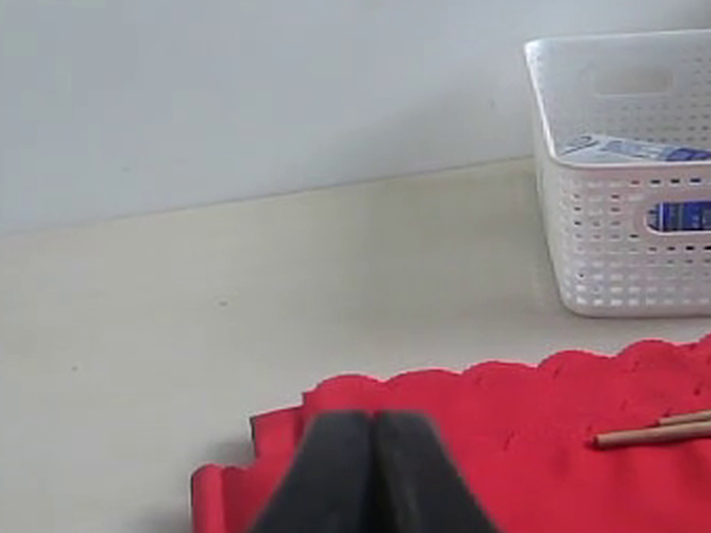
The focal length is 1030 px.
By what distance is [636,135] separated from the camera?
28.91 inches

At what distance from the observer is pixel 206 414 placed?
505 millimetres

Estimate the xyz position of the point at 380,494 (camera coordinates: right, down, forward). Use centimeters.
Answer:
(0.2, 2.1, 9.7)

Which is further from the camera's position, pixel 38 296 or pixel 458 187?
pixel 458 187

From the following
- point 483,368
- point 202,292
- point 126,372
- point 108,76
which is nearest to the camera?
point 483,368

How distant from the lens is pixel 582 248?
1.747ft

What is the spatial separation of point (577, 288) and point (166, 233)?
0.930 ft

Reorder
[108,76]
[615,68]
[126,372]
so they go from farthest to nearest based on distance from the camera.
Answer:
1. [615,68]
2. [108,76]
3. [126,372]

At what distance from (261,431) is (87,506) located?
0.080 metres

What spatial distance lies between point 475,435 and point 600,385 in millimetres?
70

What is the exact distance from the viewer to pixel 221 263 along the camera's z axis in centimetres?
64.7

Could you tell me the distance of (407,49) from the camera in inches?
27.88

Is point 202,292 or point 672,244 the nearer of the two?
point 672,244

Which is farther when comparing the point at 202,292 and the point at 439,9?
the point at 439,9

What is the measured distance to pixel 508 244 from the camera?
645mm

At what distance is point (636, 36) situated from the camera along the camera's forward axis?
71.2 cm

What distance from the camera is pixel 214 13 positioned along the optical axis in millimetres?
664

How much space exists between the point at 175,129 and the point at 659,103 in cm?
33.9

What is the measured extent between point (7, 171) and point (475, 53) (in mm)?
328

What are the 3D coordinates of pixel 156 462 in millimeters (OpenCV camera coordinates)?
(-90, 89, 476)

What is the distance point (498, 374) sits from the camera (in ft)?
1.610

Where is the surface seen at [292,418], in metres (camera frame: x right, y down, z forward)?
(-0.028, 0.069, 0.472)

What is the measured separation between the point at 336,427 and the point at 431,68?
631 millimetres
